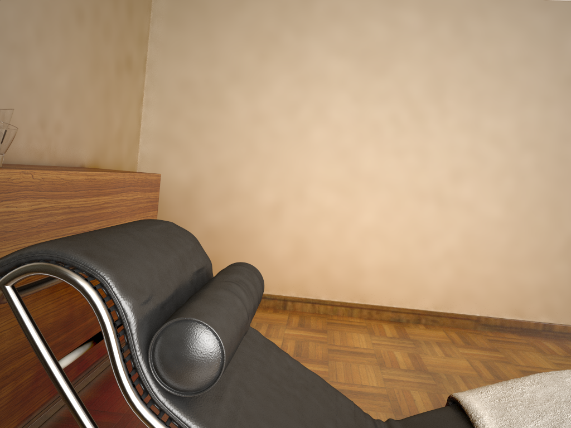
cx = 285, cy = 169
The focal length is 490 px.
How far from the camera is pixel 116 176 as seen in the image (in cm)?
216

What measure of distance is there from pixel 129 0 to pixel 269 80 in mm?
1059

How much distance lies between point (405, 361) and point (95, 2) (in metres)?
2.61

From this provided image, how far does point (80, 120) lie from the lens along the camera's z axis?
2694mm

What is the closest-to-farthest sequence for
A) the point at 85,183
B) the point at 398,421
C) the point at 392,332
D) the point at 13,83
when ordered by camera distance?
the point at 398,421 → the point at 85,183 → the point at 13,83 → the point at 392,332

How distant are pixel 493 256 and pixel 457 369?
1.05 metres

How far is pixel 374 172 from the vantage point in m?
3.46

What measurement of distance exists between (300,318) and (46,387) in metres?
1.86

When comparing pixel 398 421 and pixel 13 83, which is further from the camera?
pixel 13 83

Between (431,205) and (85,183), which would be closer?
(85,183)

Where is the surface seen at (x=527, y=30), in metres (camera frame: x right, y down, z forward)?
(1.68, -0.96, 3.41)

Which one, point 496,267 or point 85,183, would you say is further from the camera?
point 496,267

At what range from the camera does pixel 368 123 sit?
11.4 ft

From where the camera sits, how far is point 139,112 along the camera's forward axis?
352 cm

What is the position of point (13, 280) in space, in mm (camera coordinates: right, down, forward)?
(-449, 183, 814)

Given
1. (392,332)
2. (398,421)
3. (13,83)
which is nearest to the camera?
(398,421)

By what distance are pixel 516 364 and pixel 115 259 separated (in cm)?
266

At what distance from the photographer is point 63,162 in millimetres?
2556

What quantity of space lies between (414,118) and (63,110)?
2.24m

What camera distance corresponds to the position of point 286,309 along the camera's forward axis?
3.48 m

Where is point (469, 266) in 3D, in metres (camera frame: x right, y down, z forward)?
(1.27, 0.67, 3.41)

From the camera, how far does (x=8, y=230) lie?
1.44 meters

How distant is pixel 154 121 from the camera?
3578 millimetres
